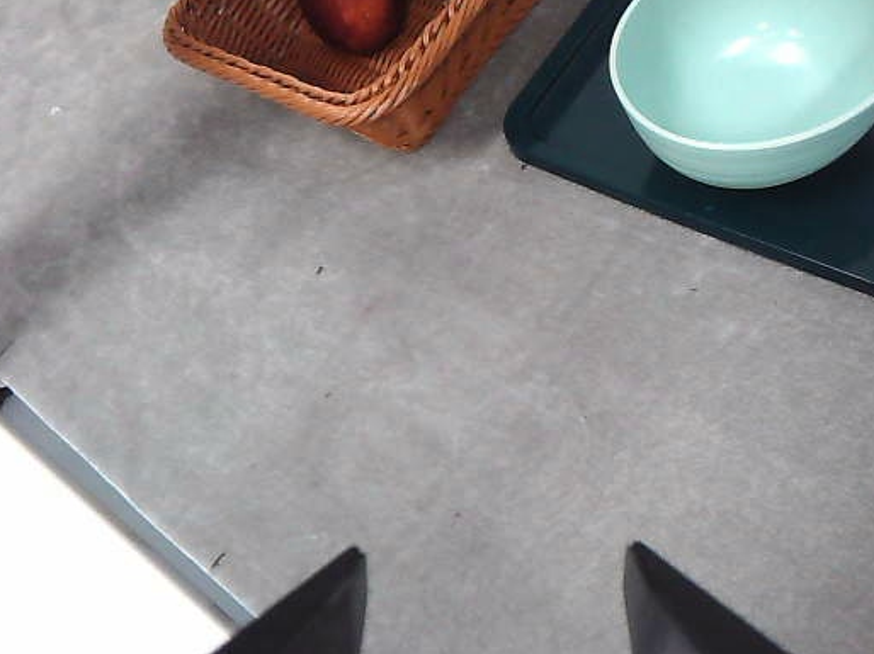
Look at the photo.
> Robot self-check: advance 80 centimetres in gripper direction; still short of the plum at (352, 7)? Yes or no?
No
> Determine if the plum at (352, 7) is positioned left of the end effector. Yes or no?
Yes
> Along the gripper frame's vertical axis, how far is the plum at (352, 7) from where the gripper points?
Up: 11.4 centimetres
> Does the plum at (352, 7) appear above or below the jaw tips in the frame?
Above
